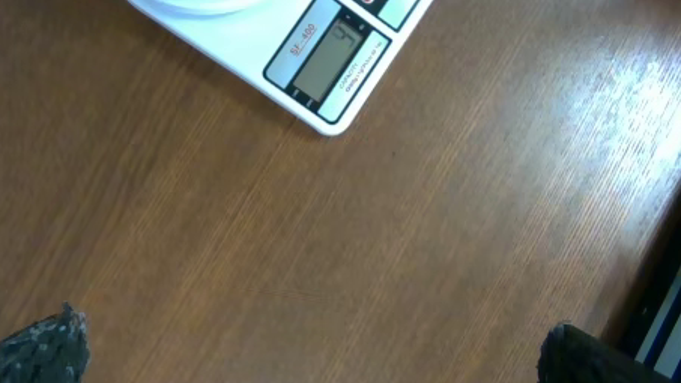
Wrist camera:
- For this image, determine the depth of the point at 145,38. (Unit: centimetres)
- 31.2 centimetres.
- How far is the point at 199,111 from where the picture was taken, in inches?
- 12.3 inches.
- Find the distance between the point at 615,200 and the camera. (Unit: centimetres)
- 33.8 centimetres.
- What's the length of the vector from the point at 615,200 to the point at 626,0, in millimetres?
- 141 millimetres.
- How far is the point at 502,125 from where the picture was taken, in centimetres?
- 33.2 centimetres.
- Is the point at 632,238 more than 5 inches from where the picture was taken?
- Yes.
